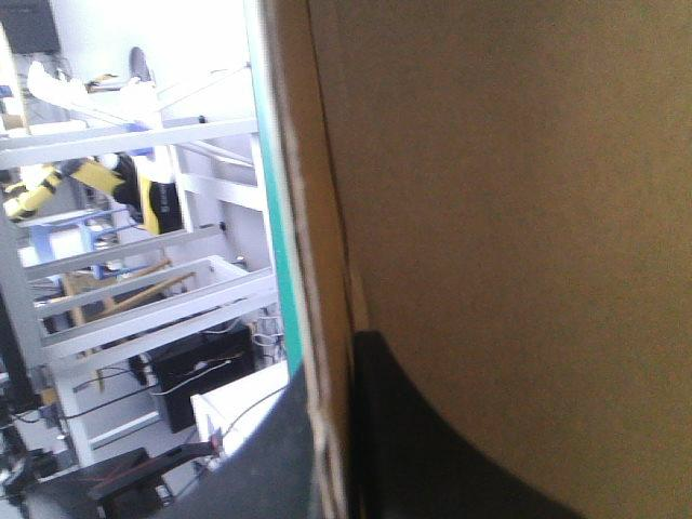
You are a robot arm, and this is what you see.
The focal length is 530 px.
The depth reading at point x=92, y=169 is 11.6 feet.
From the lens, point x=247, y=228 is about 8.1 feet away.
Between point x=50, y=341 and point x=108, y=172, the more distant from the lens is point x=108, y=172.
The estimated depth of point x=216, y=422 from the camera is 5.4 feet.
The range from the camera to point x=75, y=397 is 5.4 feet.
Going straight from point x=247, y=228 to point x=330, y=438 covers 7.9 feet.
